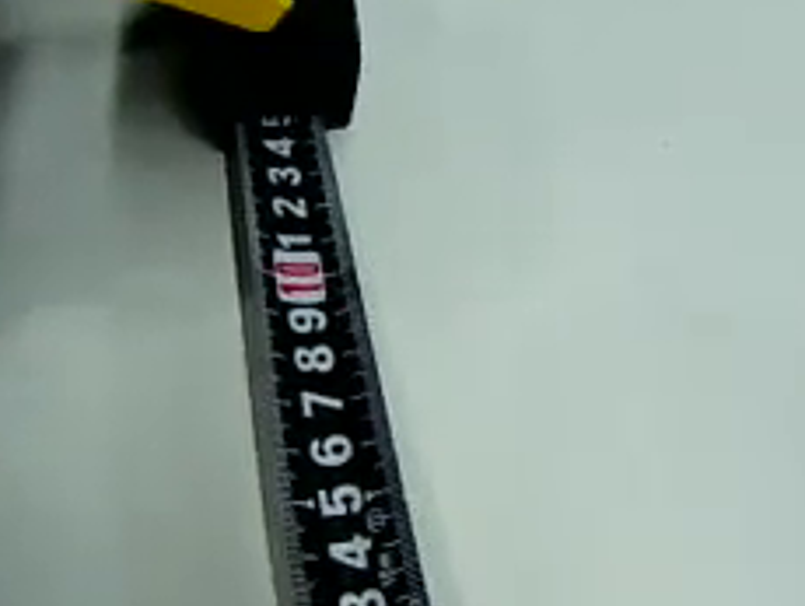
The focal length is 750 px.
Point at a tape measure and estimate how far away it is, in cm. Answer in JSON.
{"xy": [351, 576], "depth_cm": 12.4}
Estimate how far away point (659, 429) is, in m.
0.151
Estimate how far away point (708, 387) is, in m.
0.154
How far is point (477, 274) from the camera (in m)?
0.169
